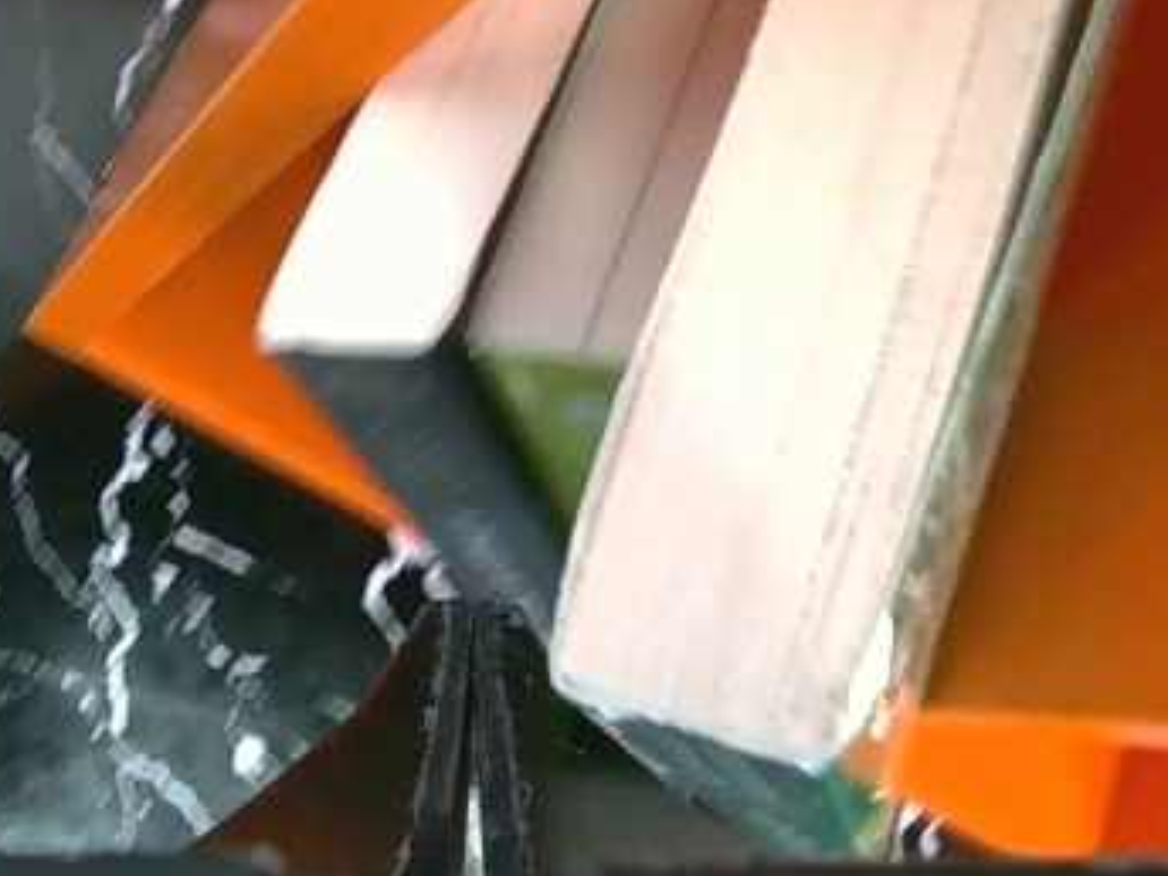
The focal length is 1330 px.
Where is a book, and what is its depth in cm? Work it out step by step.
Pixel: (748, 538)
Edge pixels: (725, 121), (1015, 218)
Apparent size = √((1015 - 725)² + (218 - 121)²) = 306 px
True size ≈ 2.5 cm
Depth = focal length × true size / apparent size = 1330 × 2.5 / 306 = 10.9 cm
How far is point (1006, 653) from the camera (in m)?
0.258
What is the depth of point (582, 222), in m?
0.122
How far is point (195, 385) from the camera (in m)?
0.271
